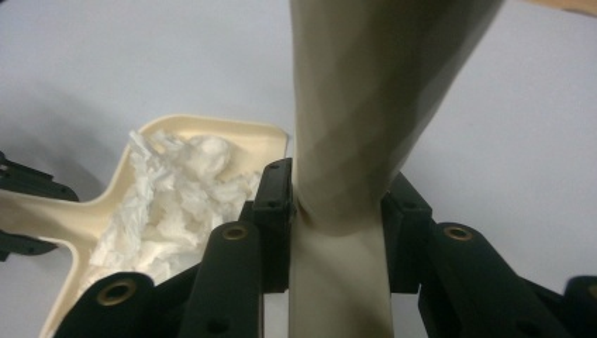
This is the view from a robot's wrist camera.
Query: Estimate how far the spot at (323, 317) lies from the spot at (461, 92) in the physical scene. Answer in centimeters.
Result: The real-world distance between the spot at (461, 92) and the spot at (323, 317) is approximately 22.0 centimeters.
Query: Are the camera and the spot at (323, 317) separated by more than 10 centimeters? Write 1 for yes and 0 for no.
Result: 0
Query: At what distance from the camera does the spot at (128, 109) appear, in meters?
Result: The spot at (128, 109) sits 0.255 meters from the camera.
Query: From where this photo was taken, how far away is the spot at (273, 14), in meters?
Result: From where the picture was taken, the spot at (273, 14) is about 0.293 meters away.
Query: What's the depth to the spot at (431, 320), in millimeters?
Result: In this image, the depth of the spot at (431, 320) is roughly 69 millimeters.
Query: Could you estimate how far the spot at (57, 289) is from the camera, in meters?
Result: Looking through the camera, the spot at (57, 289) is about 0.193 meters away.
